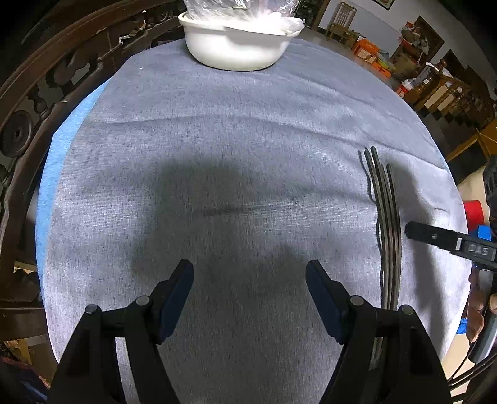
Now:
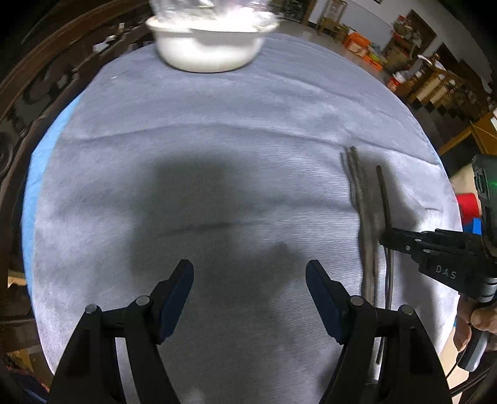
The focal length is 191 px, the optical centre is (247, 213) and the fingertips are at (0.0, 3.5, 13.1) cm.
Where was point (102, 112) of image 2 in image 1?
[129, 99]
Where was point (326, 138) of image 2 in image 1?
[345, 137]
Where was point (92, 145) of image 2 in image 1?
[121, 128]
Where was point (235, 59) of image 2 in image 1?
[263, 59]
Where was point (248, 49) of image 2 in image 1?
[274, 51]
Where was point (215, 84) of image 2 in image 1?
[242, 82]
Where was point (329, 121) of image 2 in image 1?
[347, 122]
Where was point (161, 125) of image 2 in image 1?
[192, 114]
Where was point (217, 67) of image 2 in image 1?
[245, 66]
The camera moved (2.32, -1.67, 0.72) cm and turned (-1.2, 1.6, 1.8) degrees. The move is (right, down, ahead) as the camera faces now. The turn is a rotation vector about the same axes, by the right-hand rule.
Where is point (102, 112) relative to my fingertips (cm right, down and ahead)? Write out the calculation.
Same point in image 1: (129, 99)
Lens distortion: too large to triangulate
Estimated depth ≈ 15.9 cm
Right of the camera ≈ -18.1 cm
Down from the camera ≈ -12.5 cm
From the fingertips = (right, down, depth) - fingertips = (-18.1, -12.5, 15.9) - (0.0, 3.5, 13.1) = (-18.1, -16.0, 2.8) cm
Between the fingers? no
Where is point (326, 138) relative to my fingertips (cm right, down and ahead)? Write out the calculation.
Same point in image 1: (345, 137)
Lens distortion: too large to triangulate
Estimated depth ≈ 20.9 cm
Right of the camera ≈ 9.8 cm
Down from the camera ≈ -9.4 cm
From the fingertips = (right, down, depth) - fingertips = (9.8, -9.4, 20.9) - (0.0, 3.5, 13.1) = (9.8, -12.9, 7.8) cm
Between the fingers? no
